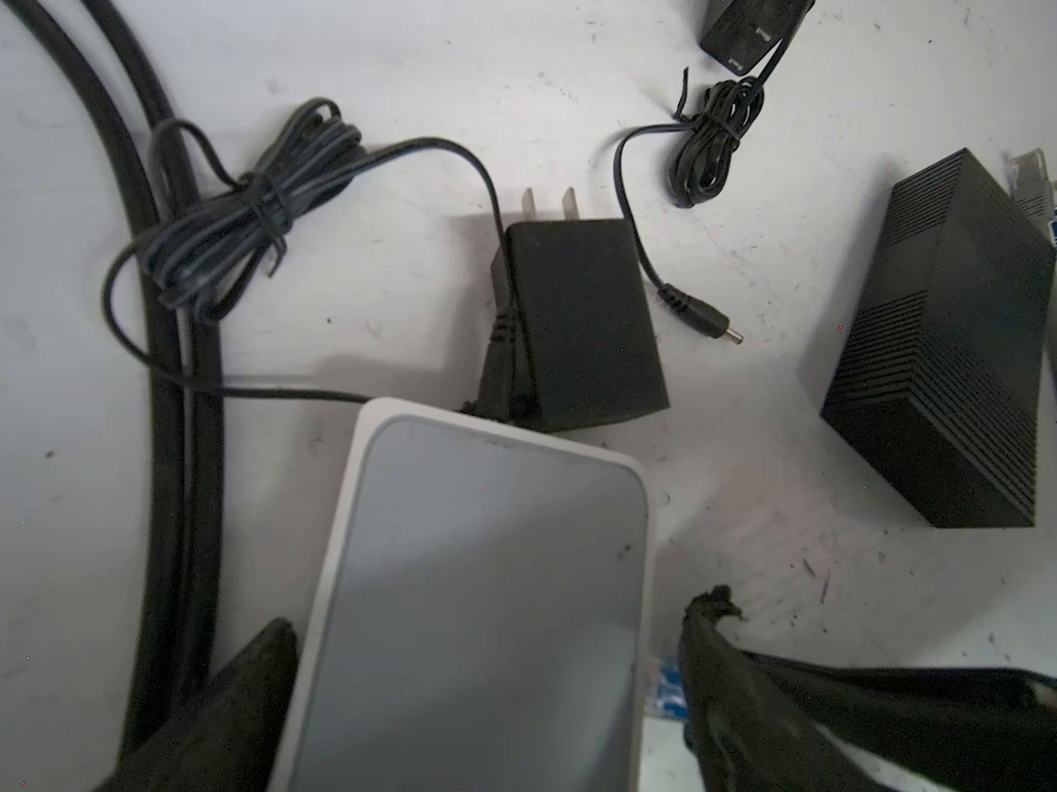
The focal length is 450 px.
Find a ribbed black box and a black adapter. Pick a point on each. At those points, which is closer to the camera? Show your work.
Ribbed black box: at (932, 394), depth ≈ 14.9 cm
Black adapter: at (571, 358), depth ≈ 10.9 cm
Comparison: 10.9 < 14.9
Closer: black adapter
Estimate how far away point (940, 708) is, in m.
0.08
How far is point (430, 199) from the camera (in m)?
0.13
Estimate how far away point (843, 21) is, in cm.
24.4
